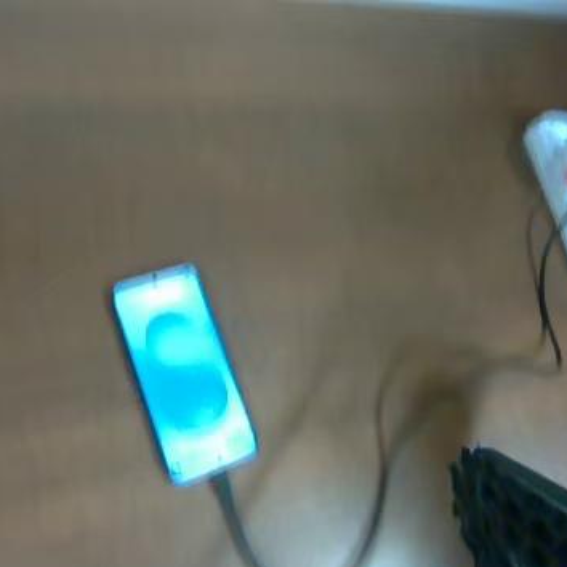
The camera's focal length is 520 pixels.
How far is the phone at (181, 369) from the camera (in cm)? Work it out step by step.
Real span: about 16.5 cm
Edges: (148, 275), (218, 471)
Span in pixels = sqrt((218 - 148)^2 + (471 - 275)^2) = 208 px
Distance = focal length * real span / span in pixels = 520 * 16.5 / 208 = 41.2 cm
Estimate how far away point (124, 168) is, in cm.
46.1
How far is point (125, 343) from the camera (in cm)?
41.4
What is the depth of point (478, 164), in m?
0.60
